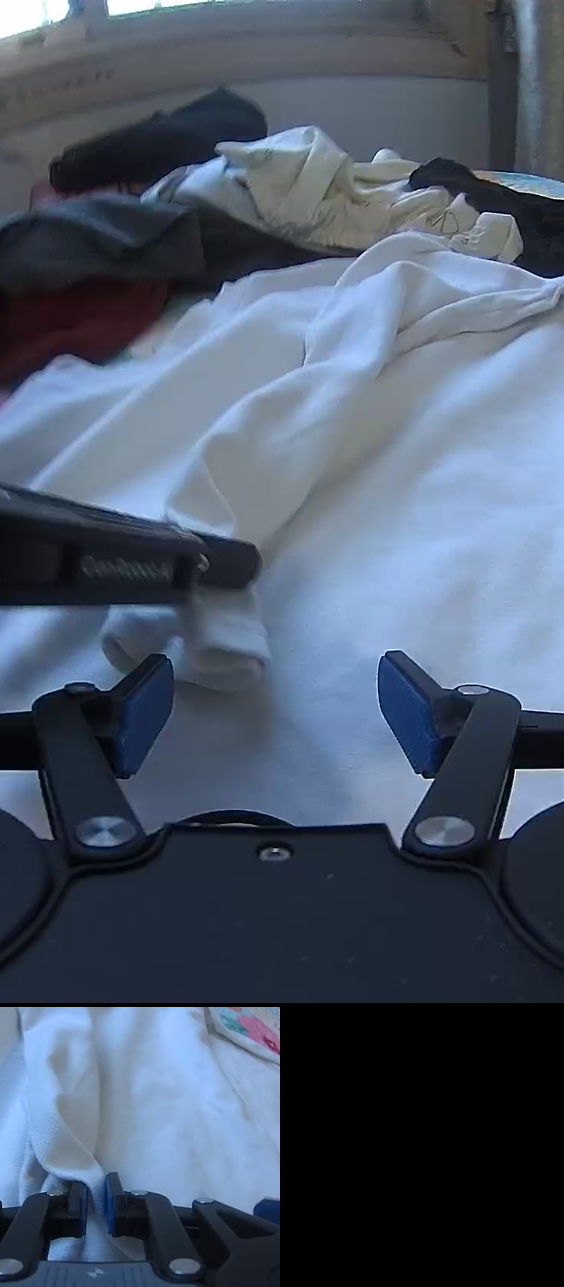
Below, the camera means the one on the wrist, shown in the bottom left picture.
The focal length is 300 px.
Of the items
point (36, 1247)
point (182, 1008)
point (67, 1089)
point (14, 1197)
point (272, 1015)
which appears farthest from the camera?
point (272, 1015)

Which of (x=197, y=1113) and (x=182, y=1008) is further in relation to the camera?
(x=182, y=1008)

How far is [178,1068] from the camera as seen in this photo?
304 millimetres

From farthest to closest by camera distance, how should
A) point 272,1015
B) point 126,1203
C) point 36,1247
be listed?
point 272,1015 > point 126,1203 > point 36,1247

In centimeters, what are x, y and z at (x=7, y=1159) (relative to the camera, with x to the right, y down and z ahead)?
(-7.9, 0.9, 16.9)

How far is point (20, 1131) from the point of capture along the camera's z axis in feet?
0.599

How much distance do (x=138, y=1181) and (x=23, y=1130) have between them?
0.270 feet

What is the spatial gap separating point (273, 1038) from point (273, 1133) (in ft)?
0.991

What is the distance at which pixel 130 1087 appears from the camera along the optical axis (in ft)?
0.808

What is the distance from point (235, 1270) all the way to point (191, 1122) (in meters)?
0.199

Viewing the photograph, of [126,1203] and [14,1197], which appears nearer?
[126,1203]

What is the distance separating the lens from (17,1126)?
183 millimetres

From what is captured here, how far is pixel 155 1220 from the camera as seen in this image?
0.286 ft

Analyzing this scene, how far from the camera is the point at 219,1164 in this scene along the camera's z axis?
242 millimetres

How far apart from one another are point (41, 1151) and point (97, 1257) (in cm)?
6.5

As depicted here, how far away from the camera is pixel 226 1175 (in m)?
0.238

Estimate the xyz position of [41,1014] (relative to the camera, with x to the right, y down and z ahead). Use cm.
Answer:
(-8.6, -11.7, 23.9)

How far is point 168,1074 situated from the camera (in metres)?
0.287

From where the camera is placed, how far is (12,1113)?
0.186 m

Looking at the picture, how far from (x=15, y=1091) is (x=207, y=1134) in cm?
15.9

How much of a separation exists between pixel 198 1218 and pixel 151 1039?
263 millimetres

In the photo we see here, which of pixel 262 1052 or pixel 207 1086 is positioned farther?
pixel 262 1052

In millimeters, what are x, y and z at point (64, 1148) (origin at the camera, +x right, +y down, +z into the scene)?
(-38, 1, 150)
